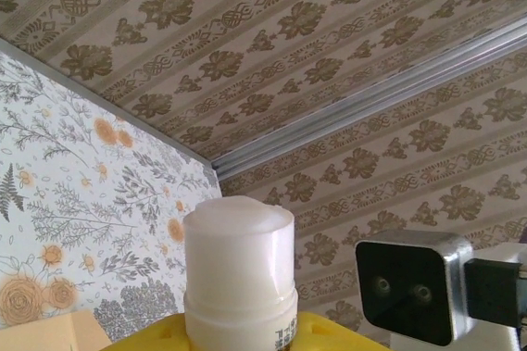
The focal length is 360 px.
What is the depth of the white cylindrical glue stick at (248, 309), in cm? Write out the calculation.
Real size: about 2.3 cm
Edge pixels: (185, 311), (296, 309)
Apparent size = sqrt((296 - 185)^2 + (311 - 309)^2) = 111 px
Depth = focal length * real size / apparent size = 360 * 2.3 / 111 = 7.5 cm
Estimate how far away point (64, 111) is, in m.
0.44
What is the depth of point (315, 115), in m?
0.77
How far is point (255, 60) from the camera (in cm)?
57.6
